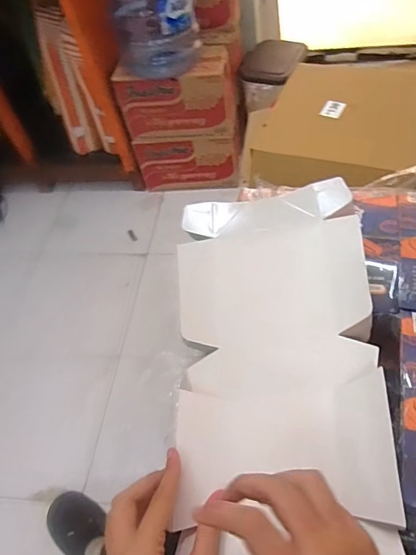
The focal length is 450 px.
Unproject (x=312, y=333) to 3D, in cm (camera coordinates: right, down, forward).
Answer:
(9.3, 4.9, 39.1)

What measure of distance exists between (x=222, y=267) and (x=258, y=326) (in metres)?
0.067

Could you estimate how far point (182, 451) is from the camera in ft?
1.228

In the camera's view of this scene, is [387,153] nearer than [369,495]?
No

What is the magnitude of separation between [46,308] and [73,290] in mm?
112

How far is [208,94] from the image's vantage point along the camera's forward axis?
151.6cm

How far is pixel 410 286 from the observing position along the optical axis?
1.322 ft

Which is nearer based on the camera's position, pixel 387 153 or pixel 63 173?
pixel 387 153

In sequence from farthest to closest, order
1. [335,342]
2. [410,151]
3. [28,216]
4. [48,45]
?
[28,216]
[48,45]
[410,151]
[335,342]

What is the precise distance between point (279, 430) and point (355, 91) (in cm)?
61.8

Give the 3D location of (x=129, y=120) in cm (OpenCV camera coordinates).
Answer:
(-28.1, -57.4, 166.9)

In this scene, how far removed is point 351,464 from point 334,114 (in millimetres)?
571

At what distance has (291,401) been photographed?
374 millimetres

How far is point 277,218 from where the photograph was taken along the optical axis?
0.426 m

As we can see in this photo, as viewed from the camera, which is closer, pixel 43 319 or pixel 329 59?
pixel 43 319

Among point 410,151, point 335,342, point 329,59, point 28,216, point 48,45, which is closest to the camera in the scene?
point 335,342

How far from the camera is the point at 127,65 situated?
152.9 cm

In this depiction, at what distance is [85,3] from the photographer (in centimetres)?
140.7

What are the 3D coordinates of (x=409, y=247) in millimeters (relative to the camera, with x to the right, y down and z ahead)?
(196, -29, 422)

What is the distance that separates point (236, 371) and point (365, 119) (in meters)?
0.502

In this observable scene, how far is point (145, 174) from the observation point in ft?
5.994

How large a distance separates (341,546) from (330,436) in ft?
0.329

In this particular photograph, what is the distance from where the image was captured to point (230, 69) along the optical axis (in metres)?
1.642
